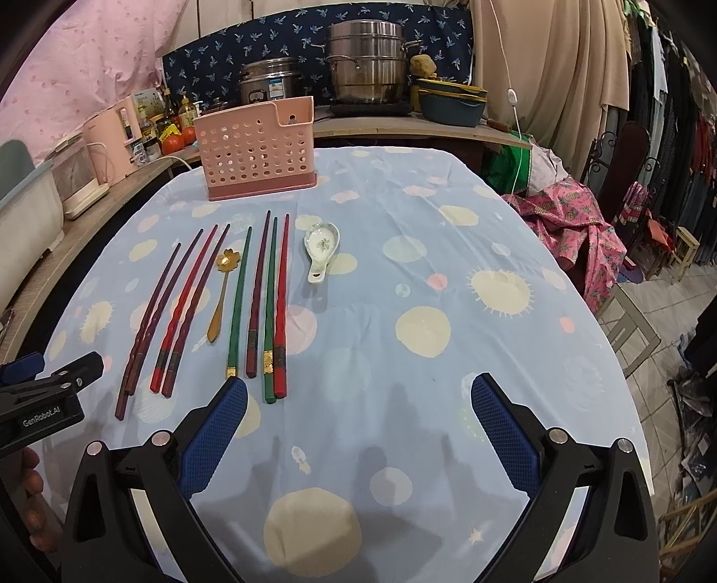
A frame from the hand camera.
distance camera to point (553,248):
69.9 centimeters
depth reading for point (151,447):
5.6 centimeters
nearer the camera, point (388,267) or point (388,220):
Point (388,267)
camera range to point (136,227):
35.3 centimeters
